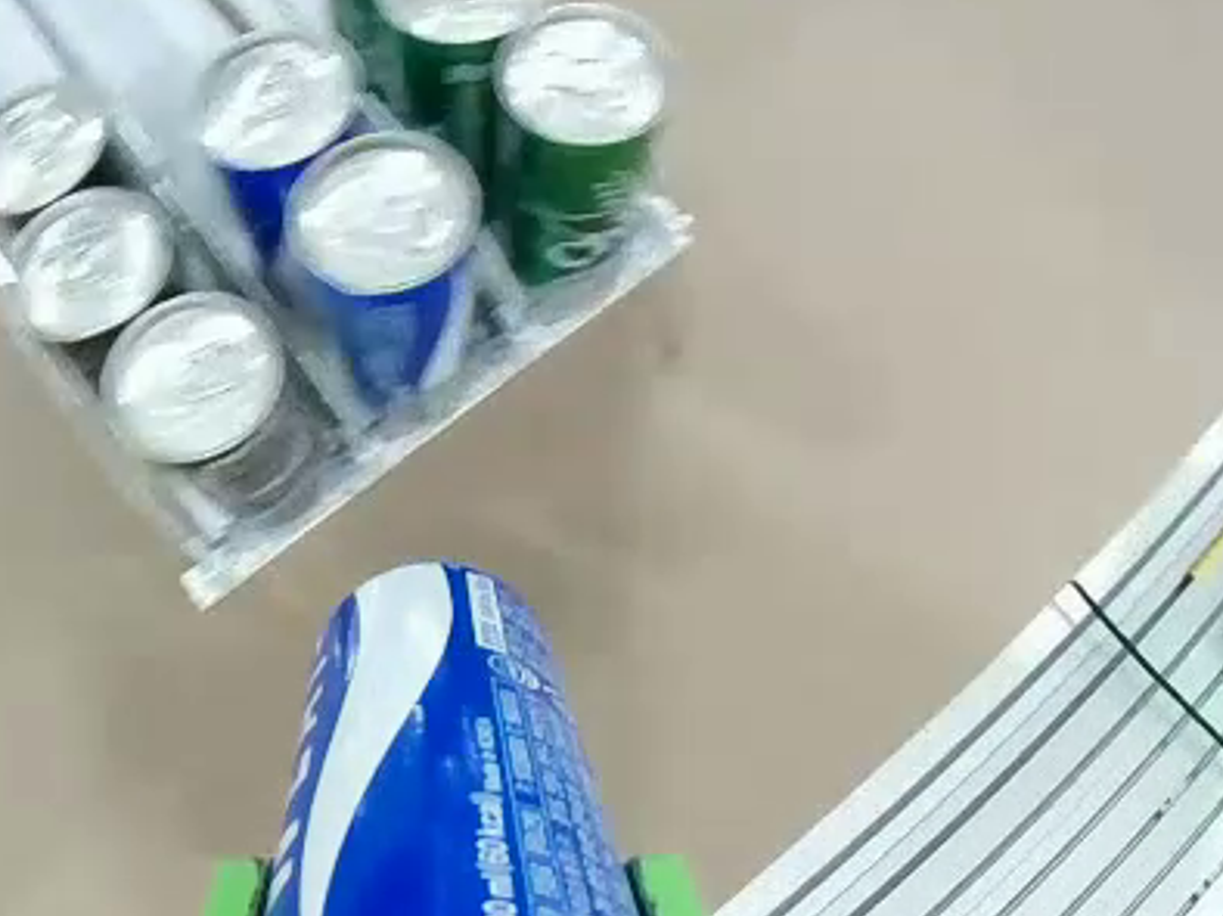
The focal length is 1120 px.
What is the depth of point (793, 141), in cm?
46.4
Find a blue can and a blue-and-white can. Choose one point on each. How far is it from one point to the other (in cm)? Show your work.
Blue can: pixel (277, 97), depth ≈ 31.9 cm
Blue-and-white can: pixel (386, 212), depth ≈ 31.2 cm
Gap in the image plane ≈ 5.4 cm
Depth gap = 31.9 − 31.2 = 0.7 cm
Straight-line distance = √(gap in the image plane² + depth gap²) = √(5.4² + 0.7²) = 5.4 cm
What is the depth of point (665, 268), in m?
0.457
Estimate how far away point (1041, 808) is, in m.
0.550
